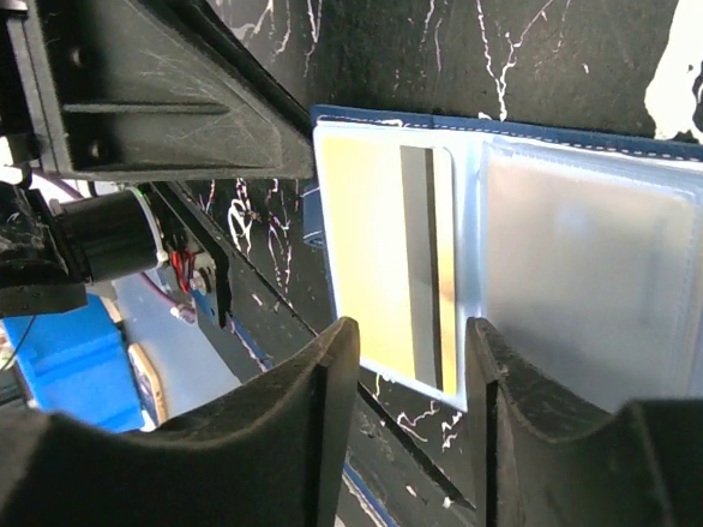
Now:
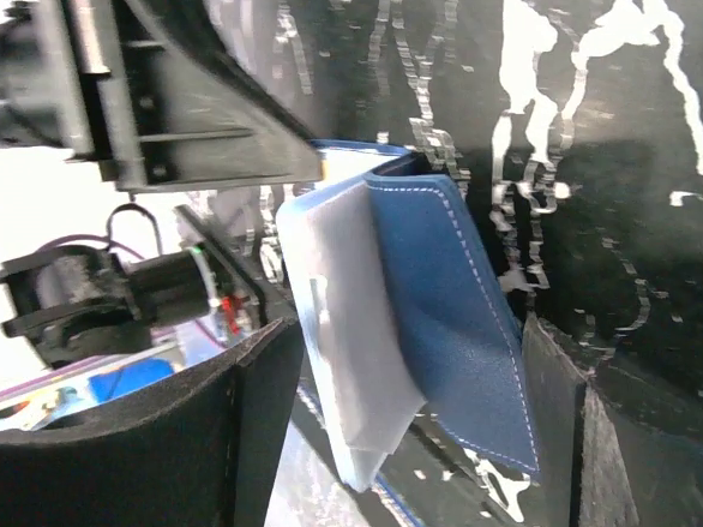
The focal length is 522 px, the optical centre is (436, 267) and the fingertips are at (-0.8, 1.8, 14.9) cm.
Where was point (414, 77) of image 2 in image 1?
[487, 58]
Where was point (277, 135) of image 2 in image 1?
[259, 116]
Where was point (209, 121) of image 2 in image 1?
[165, 89]
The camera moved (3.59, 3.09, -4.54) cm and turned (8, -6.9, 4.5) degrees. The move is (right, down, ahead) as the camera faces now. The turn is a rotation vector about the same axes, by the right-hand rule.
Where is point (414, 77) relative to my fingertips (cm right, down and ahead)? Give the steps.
In image 1: (487, 58)
Lens distortion: small
With the camera's turn undone = (487, 58) rotated by (-8, 6.9, -4.5) degrees = (534, 130)
Shift in x = 534 - 414 = 120 px
Pixels from centre = 534 - 436 = 98 px
Depth = (focal length · move right - pixels from centre · move ahead) / shift = (522 · 3.59 - 98 · (-4.54)) / 120 = (1873.98 - (-444.92)) / 120 = 2318.9 / 120 = 19.3 cm
Right of the camera = (x - centre x) · depth / focal length = (414 - 436) · 19.3 / 522 = -0.8 cm
Down from the camera = (y - centre y) · depth / focal length = (77 - 267) · 19.3 / 522 = -7.0 cm
From the fingertips = (right, down, depth) - fingertips = (-0.8, -7.0, 19.3) - (-0.8, 1.8, 14.9) = (0.0, -8.8, 4.4) cm
Between the fingers? no
